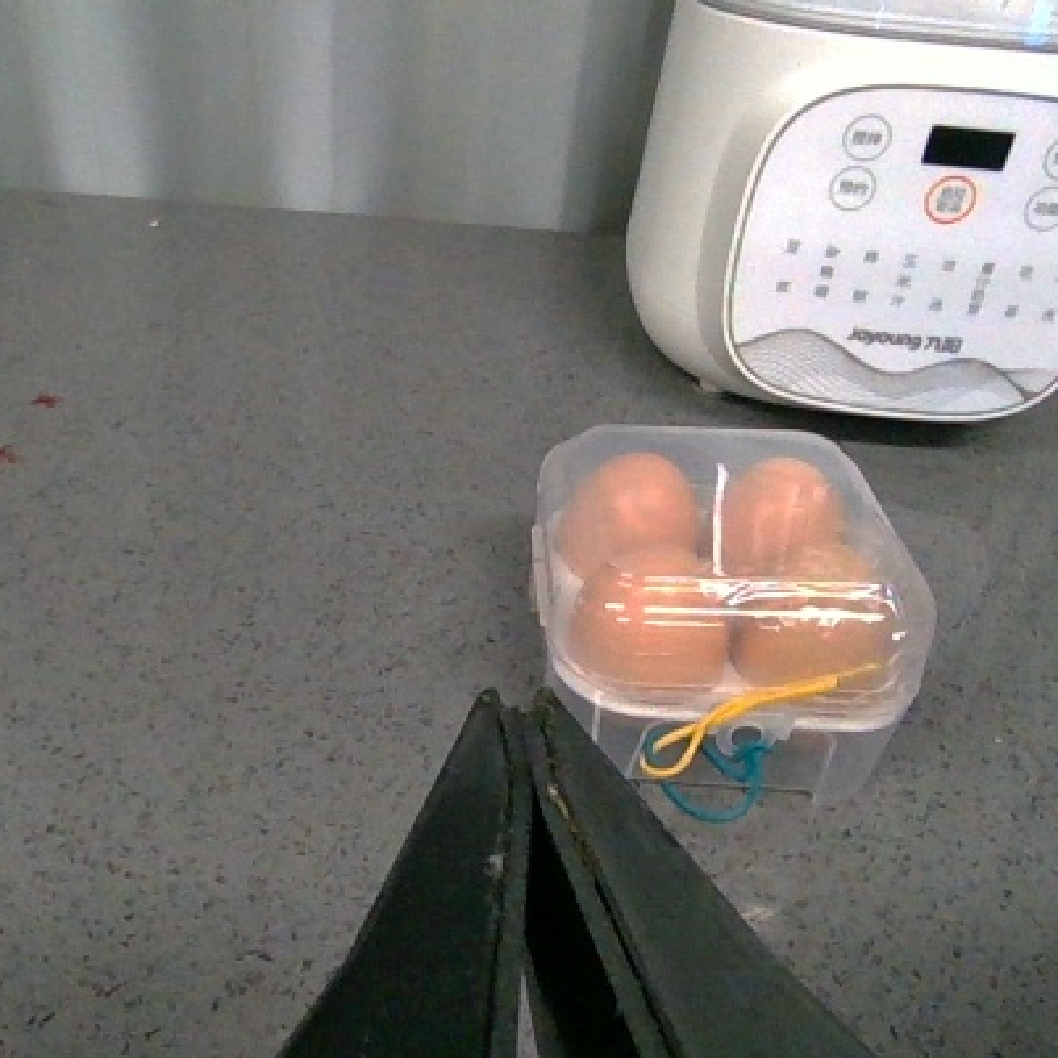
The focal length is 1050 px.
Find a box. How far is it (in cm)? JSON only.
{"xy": [732, 596], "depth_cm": 26.1}
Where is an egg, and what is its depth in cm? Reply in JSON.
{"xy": [627, 506], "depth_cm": 30.2}
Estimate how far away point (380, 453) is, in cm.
43.4
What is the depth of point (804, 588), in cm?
26.3
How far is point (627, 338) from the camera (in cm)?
54.8
